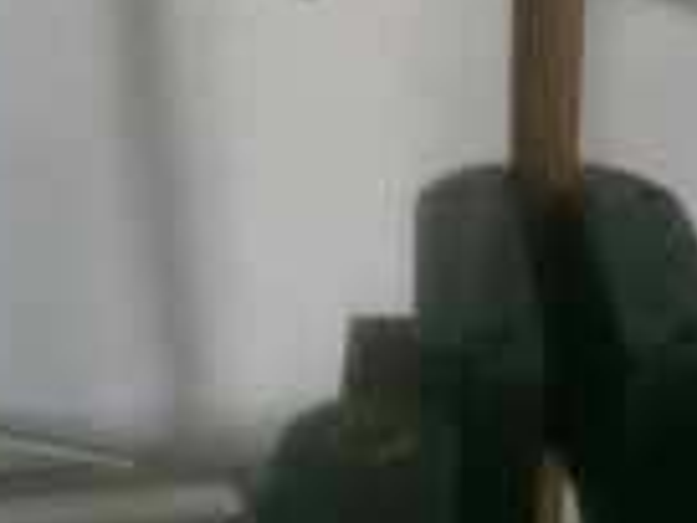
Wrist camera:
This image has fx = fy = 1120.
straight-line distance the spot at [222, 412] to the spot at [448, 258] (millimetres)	93
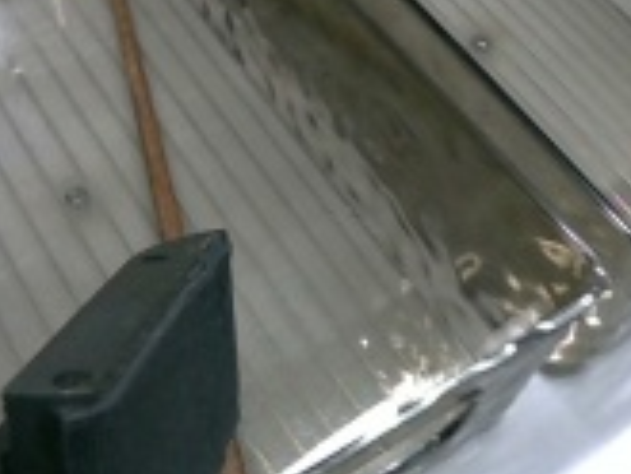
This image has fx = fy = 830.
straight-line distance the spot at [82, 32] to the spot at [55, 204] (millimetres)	76
